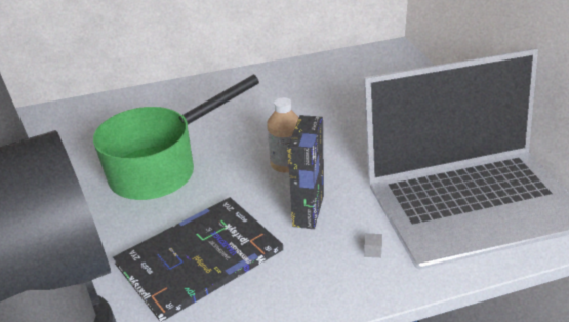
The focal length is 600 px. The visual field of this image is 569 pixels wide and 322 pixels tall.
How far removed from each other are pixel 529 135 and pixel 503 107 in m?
0.089

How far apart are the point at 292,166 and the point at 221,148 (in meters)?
0.311

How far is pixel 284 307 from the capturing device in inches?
34.50

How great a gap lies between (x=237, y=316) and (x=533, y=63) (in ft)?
2.224

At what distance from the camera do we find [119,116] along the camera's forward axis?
1155 millimetres

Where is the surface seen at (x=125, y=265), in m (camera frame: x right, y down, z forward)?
(-0.251, 0.165, 0.942)

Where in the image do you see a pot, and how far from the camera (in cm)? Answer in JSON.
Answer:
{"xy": [152, 138], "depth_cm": 120.8}

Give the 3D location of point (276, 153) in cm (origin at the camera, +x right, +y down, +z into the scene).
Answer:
(-1.5, -1.4, 111.3)

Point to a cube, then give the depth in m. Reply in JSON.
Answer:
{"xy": [373, 245], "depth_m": 0.930}

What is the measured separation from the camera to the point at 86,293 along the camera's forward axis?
1.212ft

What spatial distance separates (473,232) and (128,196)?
0.609 m

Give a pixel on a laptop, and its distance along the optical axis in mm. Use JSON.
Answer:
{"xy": [462, 160], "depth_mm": 1103}

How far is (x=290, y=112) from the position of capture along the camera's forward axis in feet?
3.551

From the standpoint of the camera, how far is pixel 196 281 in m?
0.906

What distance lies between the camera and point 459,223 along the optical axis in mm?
982

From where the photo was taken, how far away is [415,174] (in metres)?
1.090

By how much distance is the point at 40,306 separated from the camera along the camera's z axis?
33.2cm

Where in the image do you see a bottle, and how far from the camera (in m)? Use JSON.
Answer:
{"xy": [281, 133], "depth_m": 1.081}
